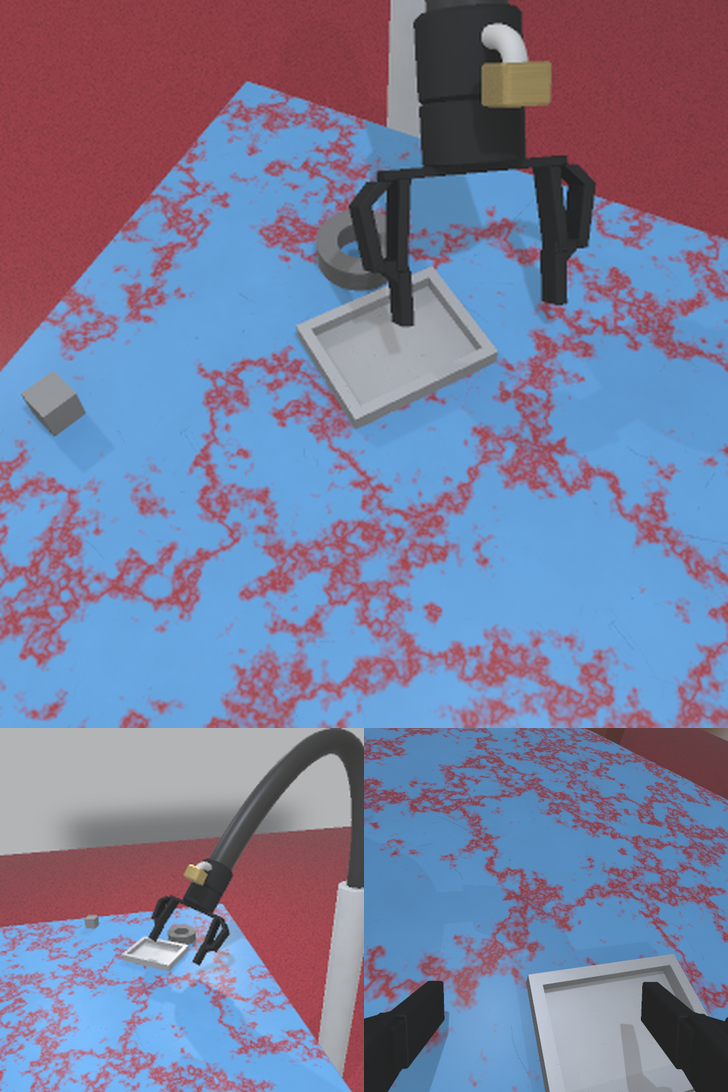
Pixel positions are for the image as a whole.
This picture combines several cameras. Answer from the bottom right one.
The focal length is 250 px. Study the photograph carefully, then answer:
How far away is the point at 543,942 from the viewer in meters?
0.18

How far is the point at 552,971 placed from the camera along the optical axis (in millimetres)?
159

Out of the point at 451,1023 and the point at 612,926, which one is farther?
the point at 612,926

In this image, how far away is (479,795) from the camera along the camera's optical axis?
28.5 cm

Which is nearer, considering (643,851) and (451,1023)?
(451,1023)

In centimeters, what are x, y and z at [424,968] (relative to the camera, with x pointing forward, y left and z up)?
(15.9, 7.7, -3.7)

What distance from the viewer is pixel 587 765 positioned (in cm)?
38.2

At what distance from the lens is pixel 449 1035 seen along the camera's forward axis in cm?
14.0

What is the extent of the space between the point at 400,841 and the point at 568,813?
7.01 inches

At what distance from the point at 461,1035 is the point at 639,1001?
112 mm

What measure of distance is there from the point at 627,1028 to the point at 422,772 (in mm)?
335

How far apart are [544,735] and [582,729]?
3.87 inches

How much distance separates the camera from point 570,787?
0.33 metres

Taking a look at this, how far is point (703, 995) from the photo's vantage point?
7.15 inches

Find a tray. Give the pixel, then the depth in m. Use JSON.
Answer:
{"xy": [605, 1027], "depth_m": 0.154}

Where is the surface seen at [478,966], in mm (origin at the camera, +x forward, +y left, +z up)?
(166, 44, -37)

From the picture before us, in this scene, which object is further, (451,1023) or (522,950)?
(522,950)

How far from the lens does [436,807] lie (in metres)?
0.26
